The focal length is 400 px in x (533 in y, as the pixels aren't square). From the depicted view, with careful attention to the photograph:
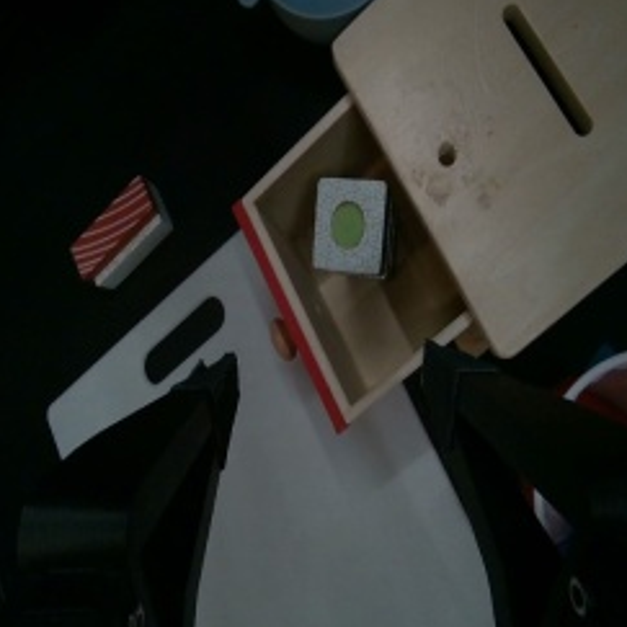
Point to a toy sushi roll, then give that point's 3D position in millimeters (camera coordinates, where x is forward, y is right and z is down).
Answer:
(354, 228), at (213, 22, -33)

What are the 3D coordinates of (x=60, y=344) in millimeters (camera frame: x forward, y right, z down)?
(357, -226, 21)

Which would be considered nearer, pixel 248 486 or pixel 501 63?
pixel 501 63

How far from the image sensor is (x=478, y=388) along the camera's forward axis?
10.6cm

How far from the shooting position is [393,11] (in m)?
0.202

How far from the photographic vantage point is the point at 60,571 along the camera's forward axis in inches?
2.69

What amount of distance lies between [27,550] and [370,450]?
25.1 centimetres

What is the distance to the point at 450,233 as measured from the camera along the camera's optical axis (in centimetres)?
19.0

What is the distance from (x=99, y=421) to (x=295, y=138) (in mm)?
245

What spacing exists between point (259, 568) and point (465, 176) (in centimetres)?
25.5

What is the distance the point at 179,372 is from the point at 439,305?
210 mm

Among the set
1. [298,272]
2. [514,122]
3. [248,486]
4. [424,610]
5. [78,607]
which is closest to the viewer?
[78,607]

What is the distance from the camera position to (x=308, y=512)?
30.3cm

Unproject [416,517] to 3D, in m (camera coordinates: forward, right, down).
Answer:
(0.287, 0.074, 0.110)

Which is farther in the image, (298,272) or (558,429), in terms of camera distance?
(298,272)

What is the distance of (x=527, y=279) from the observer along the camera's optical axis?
7.14 inches

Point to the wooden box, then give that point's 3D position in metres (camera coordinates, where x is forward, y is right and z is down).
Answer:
[483,145], at (0.189, 0.080, -0.059)

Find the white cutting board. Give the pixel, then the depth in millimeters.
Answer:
(279, 496), 308 millimeters

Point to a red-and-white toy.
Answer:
(125, 228)

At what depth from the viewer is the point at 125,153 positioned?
0.357 m

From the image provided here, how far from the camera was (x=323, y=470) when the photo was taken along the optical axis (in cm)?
30.3
